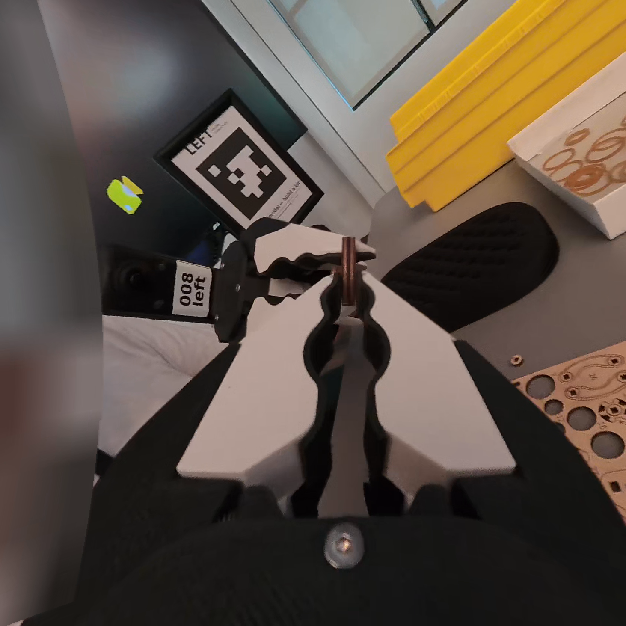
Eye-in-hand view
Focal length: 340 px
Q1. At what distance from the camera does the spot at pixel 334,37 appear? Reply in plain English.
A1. 235 centimeters from the camera.

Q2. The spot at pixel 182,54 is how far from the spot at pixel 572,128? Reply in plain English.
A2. Roughly 137 centimeters in a straight line.

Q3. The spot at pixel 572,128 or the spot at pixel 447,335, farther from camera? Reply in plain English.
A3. The spot at pixel 572,128 sits farther back.

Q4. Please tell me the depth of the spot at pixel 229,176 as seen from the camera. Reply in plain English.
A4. The camera is 80 centimeters from the spot at pixel 229,176.

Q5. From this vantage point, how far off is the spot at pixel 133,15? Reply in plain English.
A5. Roughly 121 centimeters from the viewpoint.

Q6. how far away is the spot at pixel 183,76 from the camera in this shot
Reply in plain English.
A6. The spot at pixel 183,76 sits about 129 centimeters away.

